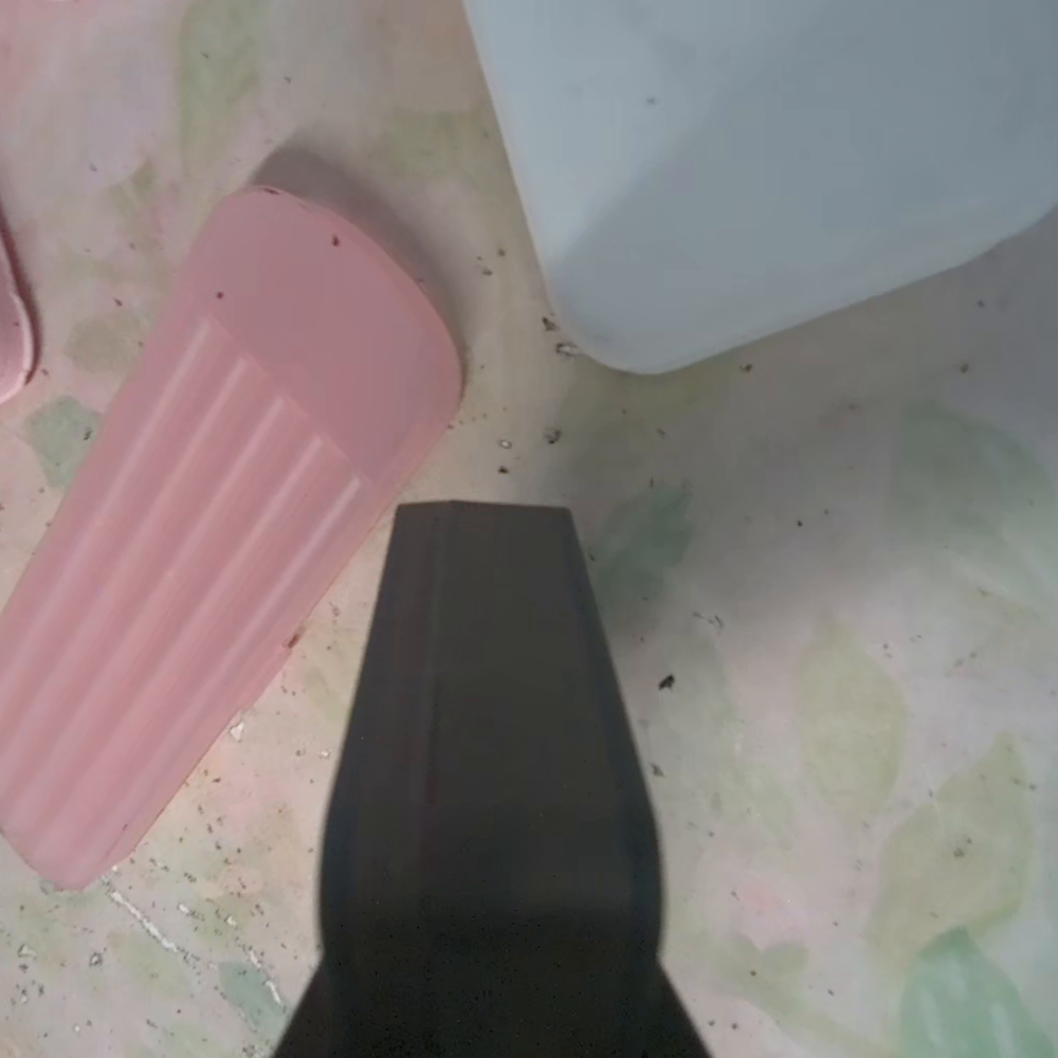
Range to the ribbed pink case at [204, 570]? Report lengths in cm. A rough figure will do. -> 19 cm
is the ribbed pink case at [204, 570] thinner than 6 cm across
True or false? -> false
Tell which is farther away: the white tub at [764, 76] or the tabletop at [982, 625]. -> the tabletop
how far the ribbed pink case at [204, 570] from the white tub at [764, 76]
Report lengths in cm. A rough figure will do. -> 16 cm
